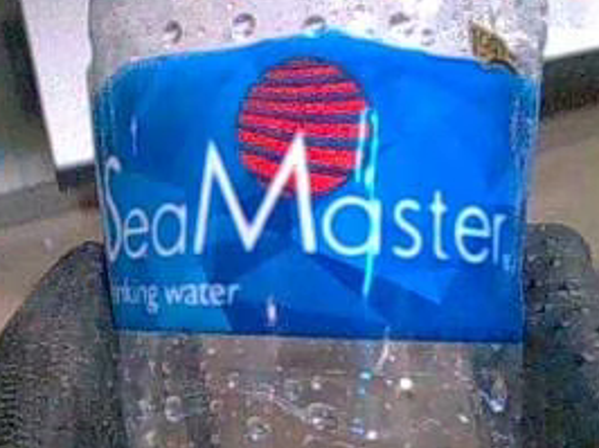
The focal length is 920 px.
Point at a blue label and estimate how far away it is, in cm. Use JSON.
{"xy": [323, 185], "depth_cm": 7.6}
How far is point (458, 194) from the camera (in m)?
0.08
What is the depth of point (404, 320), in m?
0.08
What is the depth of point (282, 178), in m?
0.08
